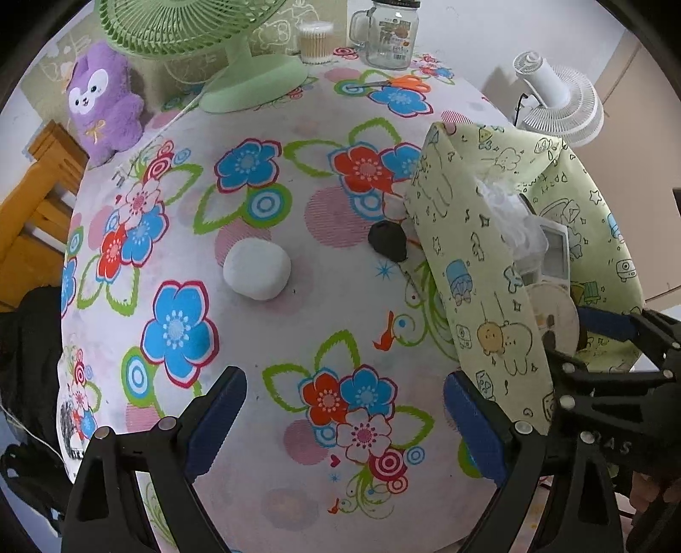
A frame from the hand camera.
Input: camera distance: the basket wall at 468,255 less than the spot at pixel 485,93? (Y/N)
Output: Y.
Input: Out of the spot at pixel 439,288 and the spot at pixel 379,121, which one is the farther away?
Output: spot at pixel 379,121
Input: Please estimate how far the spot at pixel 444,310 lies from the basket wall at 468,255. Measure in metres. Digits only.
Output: 0.073
